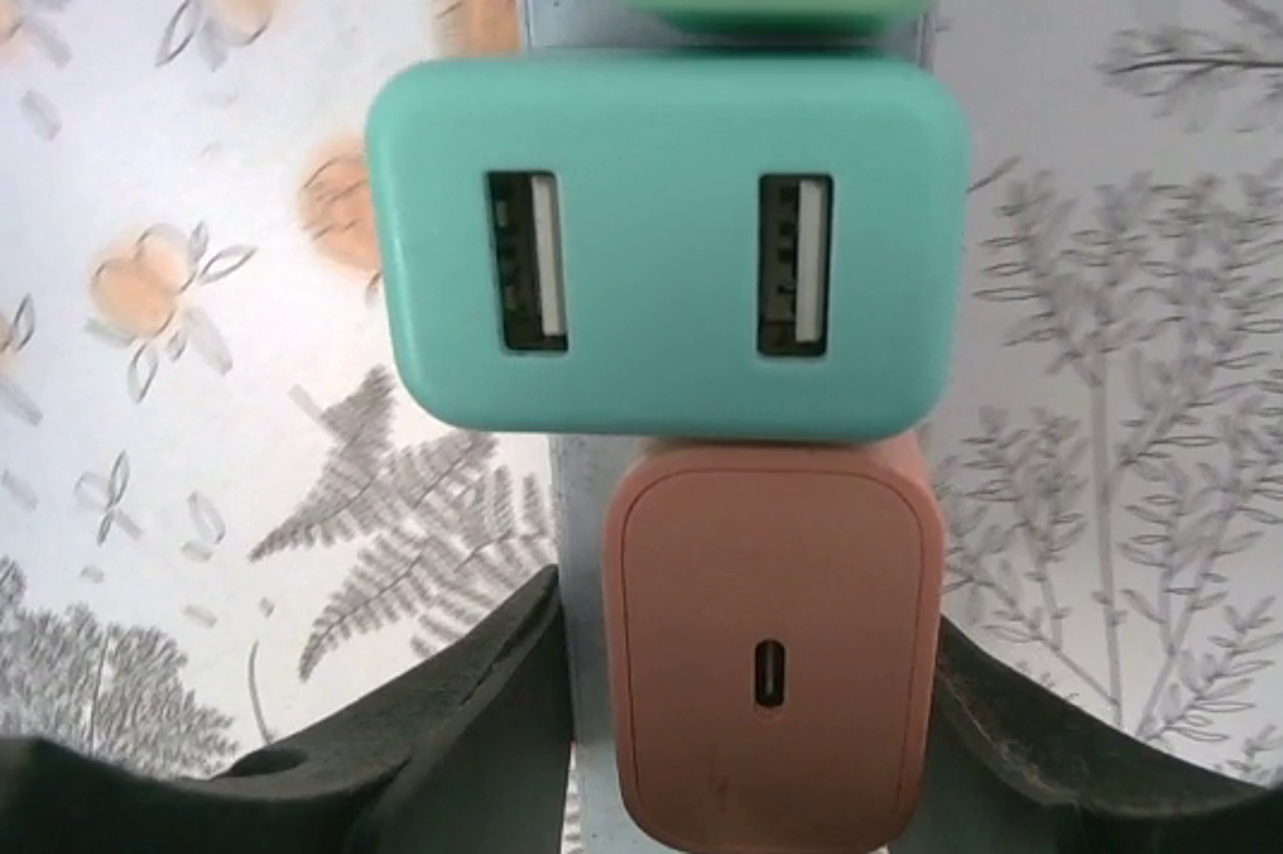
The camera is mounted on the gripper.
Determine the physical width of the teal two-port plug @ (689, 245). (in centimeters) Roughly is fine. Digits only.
3
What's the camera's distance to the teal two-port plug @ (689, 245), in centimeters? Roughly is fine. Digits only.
7
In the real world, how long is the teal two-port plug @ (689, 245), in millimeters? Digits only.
43
